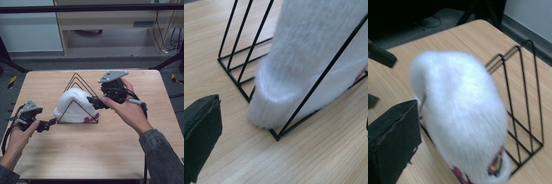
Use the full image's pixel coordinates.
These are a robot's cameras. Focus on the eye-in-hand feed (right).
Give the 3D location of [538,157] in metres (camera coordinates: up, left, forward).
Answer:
(-0.117, -0.139, 0.314)

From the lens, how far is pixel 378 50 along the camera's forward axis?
310mm

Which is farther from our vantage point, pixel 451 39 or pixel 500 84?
pixel 451 39

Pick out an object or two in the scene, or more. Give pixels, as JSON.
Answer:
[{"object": "hat", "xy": [461, 105]}, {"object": "rack", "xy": [524, 92]}]

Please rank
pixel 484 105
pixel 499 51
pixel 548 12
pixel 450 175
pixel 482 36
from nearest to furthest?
pixel 484 105
pixel 450 175
pixel 499 51
pixel 482 36
pixel 548 12

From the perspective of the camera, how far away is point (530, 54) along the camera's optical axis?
503 millimetres

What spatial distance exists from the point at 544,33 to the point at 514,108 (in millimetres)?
1299

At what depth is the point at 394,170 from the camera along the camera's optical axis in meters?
0.073

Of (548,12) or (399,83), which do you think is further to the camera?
(548,12)

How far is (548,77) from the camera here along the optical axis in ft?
1.462

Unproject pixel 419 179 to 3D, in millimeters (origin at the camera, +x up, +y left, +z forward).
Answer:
(-138, 63, 298)

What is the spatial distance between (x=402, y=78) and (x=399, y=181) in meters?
0.228

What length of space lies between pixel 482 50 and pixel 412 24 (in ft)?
4.610

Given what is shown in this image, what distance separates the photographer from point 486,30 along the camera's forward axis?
57.7cm

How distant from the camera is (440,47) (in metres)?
0.519

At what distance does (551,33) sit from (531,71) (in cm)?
114.0

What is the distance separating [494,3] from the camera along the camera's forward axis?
4.694 feet

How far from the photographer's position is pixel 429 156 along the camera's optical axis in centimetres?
32.2
